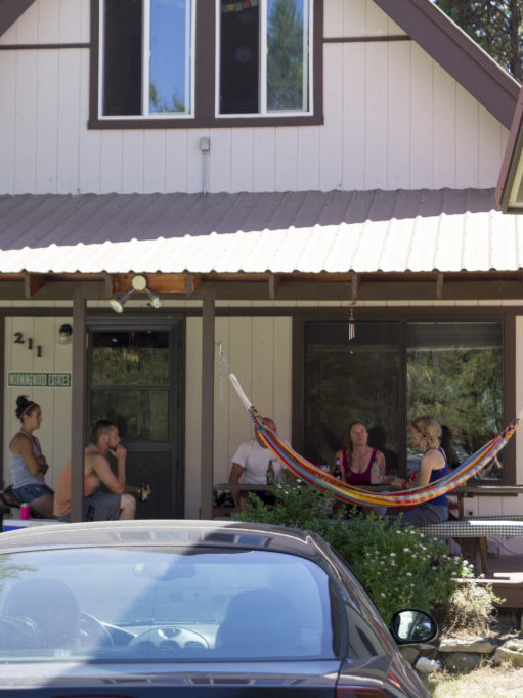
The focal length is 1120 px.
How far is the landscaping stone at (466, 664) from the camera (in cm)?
827.3
